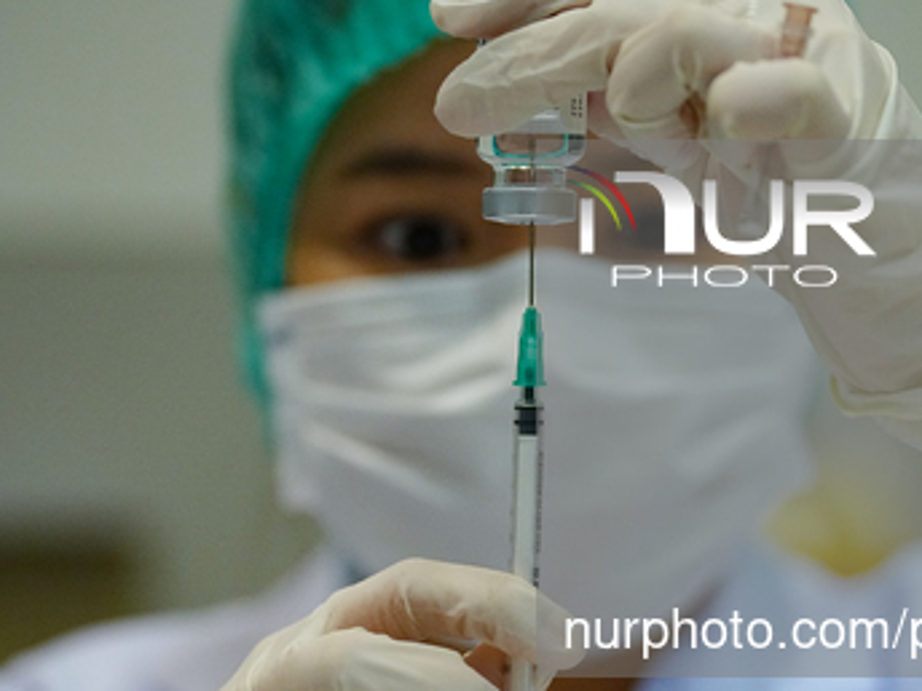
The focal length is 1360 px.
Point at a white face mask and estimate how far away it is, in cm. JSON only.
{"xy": [609, 421], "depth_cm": 37.5}
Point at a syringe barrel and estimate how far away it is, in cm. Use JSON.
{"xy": [526, 531], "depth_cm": 30.1}
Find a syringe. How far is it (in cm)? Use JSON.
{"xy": [532, 204], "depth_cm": 27.7}
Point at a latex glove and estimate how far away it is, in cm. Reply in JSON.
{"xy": [792, 116], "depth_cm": 25.7}
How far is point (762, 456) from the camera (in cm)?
40.1
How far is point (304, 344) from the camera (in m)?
0.438
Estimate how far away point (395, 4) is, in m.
0.426
